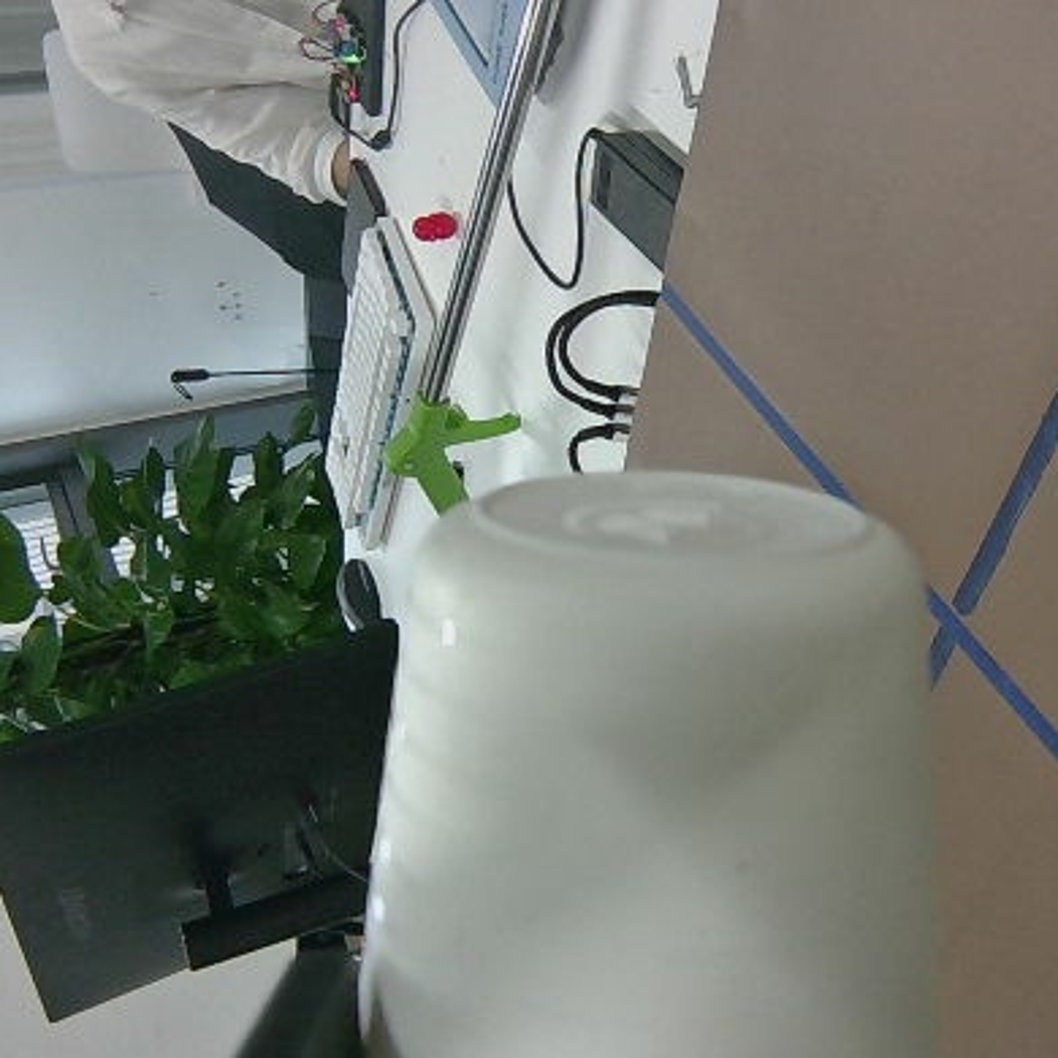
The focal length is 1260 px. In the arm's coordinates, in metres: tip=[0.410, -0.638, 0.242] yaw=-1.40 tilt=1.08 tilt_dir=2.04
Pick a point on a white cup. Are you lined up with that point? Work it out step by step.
White cup: at (652, 931)
Going straight down, the gripper lands: right of the image
Gap right in the image ~ 0.022 m, ignoring height (the point only appears left of the landing spot because of the viewpoint)
Gap up in the image ~ 0.032 m
Image right, in the arm's axes = (cos(yaw), sin(yaw)) = (cos(-1.40), sin(-1.40)) = (0.170, -0.985)
Image up, in the arm's axes = (-sin(yaw), cos(yaw)) = (0.985, 0.170)
Move = gap right * image right + gap up * image up = 0.022 * (0.170, -0.985) + 0.032 * (0.985, 0.170) = (0.035, -0.016) m
Goal = tip + move = (0.410, -0.638) + (0.035, -0.016) = (0.445, -0.654) m
Distance to move = sqrt(0.035**2 + (-0.016)**2) = 0.038 m
Lined up (within 0.02 m)? 0.038 >= 0.02, so no
